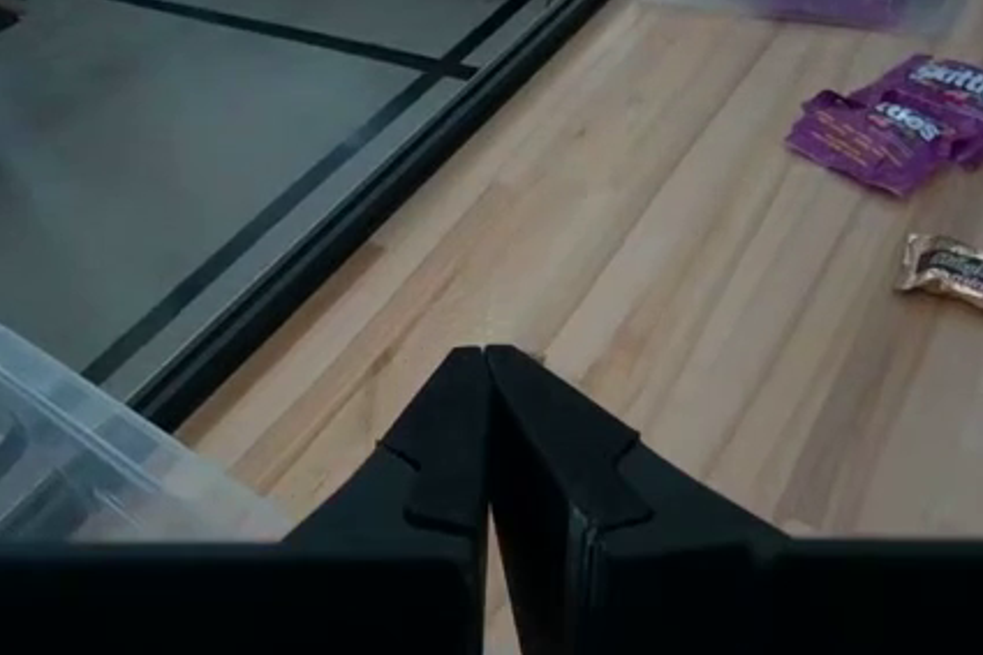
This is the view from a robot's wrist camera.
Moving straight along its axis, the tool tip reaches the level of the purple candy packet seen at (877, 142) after 29.6 cm.
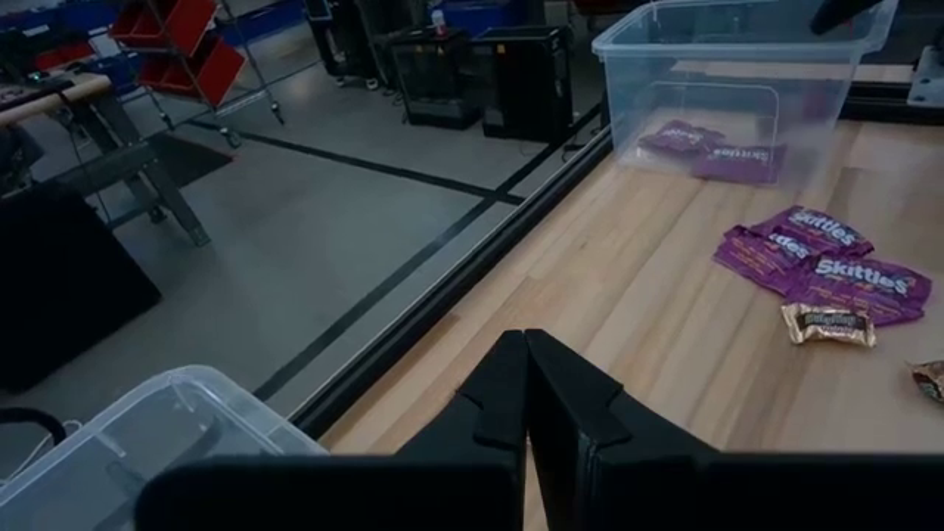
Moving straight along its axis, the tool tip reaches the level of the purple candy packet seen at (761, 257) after 29.4 cm.
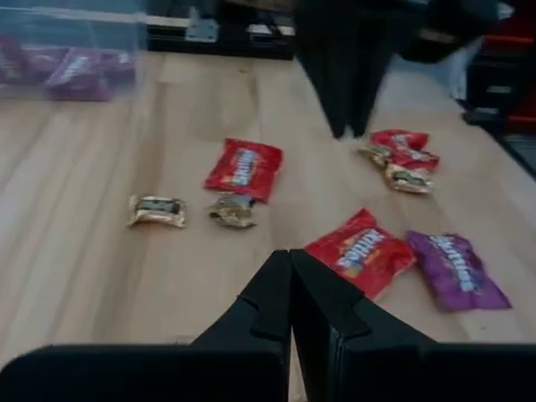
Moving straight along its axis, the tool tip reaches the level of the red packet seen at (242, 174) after 26.6 cm.
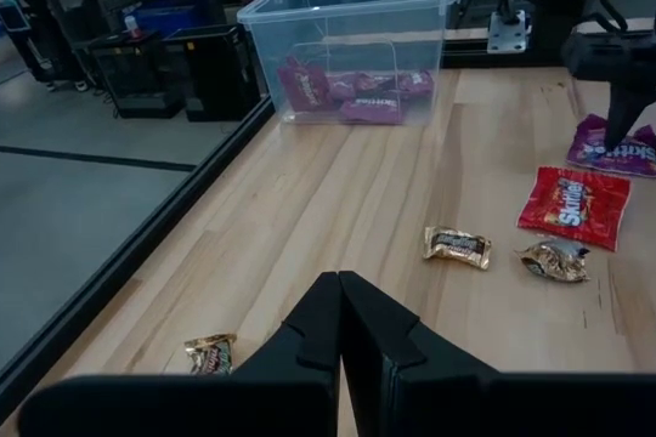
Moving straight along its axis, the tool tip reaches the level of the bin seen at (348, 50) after 40.2 cm.
